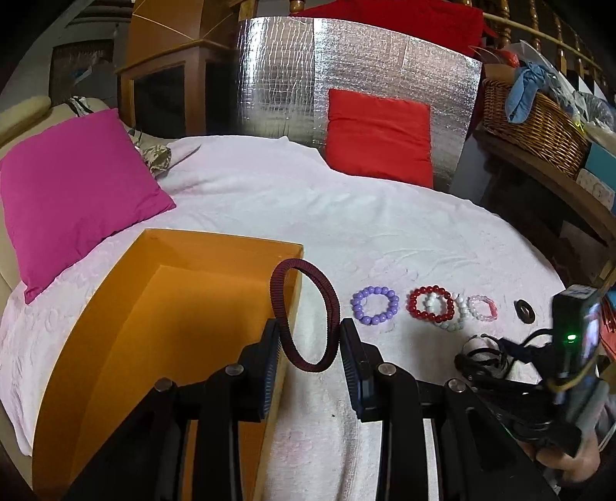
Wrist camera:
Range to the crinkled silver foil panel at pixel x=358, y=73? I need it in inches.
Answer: Close to 26.7 inches.
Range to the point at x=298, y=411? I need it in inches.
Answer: Close to 6.7 inches.
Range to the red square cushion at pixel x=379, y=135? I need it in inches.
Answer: Close to 27.7 inches.
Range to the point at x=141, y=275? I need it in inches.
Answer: Close to 9.4 inches.
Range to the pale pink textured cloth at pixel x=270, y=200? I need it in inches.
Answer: Close to 18.1 inches.
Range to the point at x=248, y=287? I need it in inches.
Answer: Close to 10.3 inches.
